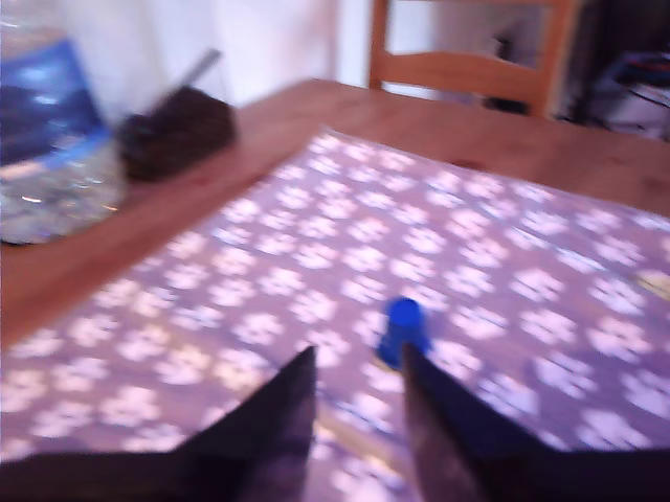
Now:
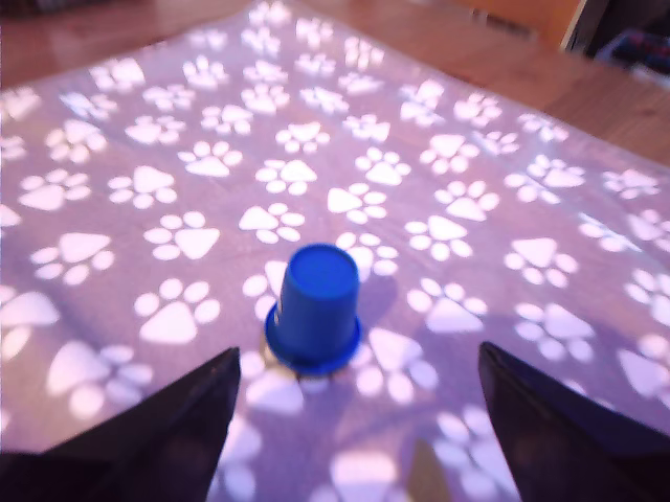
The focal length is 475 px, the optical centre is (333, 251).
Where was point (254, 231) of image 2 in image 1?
[355, 297]
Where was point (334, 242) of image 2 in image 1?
[404, 295]
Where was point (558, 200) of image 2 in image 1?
[546, 243]
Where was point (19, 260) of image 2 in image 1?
[228, 334]
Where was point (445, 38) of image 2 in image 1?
[451, 131]
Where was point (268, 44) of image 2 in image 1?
[329, 167]
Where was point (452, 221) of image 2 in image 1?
[477, 269]
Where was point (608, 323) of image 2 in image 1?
[581, 316]
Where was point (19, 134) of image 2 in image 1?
[198, 262]
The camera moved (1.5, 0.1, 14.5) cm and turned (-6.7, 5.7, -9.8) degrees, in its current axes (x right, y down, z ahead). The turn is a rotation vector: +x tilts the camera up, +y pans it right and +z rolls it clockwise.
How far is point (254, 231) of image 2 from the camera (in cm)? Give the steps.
Match in image 1: (355, 297)
Lens distortion: small
Corrected for the turn = (355, 297) rotated by (6.7, -5.7, 9.8) degrees = (305, 241)
Disparity in x = 305 - 254 = 51 px
Pixels from centre = 305 - 333 = -28 px
Depth = (focal length × move right - pixels from centre × move ahead) / disparity = (475 × 1.5 - (-28) × 14.5) / 51 = (712.5 - (-406)) / 51 = 1118.5 / 51 = 21.9 cm
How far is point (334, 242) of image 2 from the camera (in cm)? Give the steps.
Match in image 1: (404, 295)
Lens distortion: small
Corrected for the turn = (404, 295) rotated by (6.7, -5.7, 9.8) degrees = (353, 247)
Disparity in x = 353 - 334 = 19 px
Pixels from centre = 353 - 333 = 20 px
Depth = (focal length × move right - pixels from centre × move ahead) / disparity = (475 × 1.5 - 20 × 14.5) / 19 = (712.5 - 290) / 19 = 422.5 / 19 = 22.2 cm
